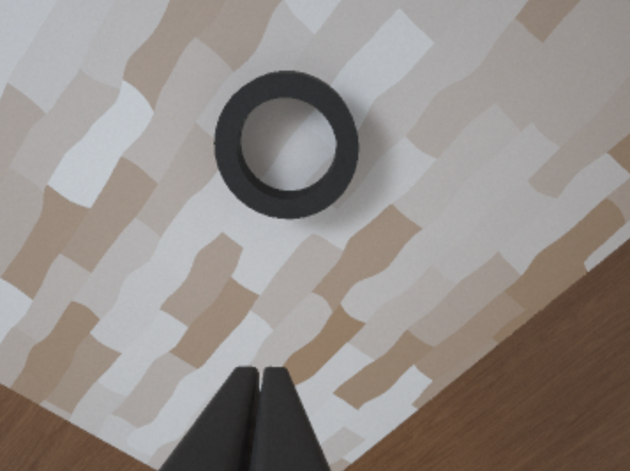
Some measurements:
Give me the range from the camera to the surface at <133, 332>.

46.3 centimeters.

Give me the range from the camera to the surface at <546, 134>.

38.8 centimeters.

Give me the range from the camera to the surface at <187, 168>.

40.3 centimeters.

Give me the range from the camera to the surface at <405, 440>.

167.5 centimeters.

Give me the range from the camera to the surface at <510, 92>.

37.7 centimeters.

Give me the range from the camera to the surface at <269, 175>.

40.4 centimeters.

